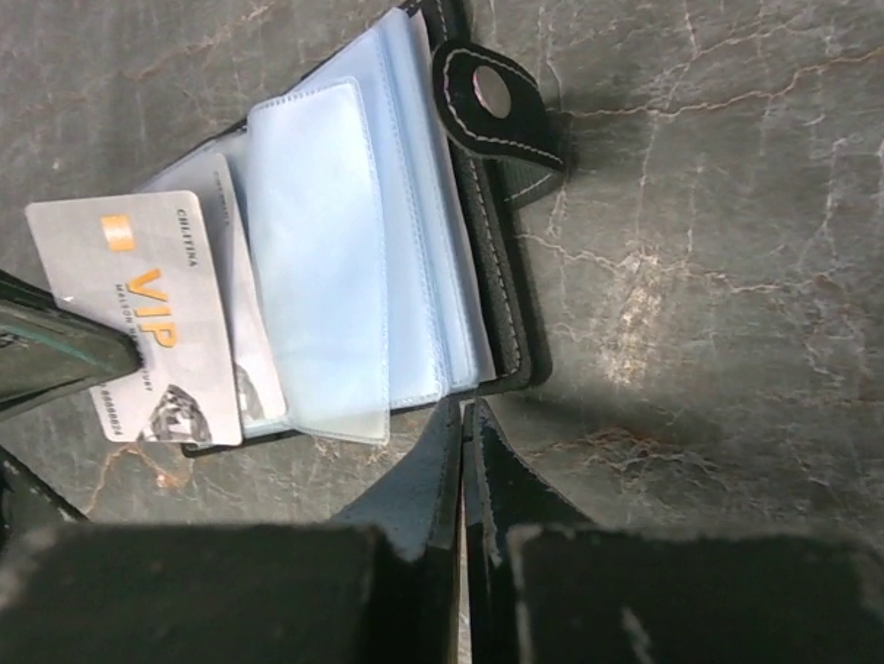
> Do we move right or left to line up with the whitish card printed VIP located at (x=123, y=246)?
left
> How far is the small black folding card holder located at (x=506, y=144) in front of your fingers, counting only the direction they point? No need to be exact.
2 cm
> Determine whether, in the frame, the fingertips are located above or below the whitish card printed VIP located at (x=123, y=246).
below
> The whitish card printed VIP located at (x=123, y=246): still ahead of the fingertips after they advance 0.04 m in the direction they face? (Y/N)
Y
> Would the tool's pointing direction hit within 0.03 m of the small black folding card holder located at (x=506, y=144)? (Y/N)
N
